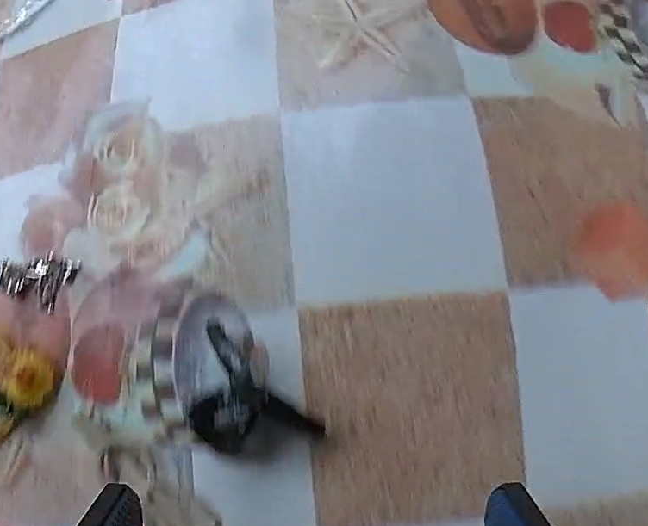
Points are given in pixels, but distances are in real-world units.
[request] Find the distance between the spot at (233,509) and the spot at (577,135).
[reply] ~16.0 centimeters
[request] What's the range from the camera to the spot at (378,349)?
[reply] ~14.8 centimeters
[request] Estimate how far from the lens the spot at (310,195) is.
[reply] ~16.2 centimeters
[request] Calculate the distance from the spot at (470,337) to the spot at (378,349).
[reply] ~2.7 centimeters
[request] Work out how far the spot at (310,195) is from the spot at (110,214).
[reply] ~6.8 centimeters
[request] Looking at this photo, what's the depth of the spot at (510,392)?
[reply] ~14.1 centimeters
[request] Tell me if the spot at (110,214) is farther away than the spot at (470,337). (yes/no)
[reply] yes
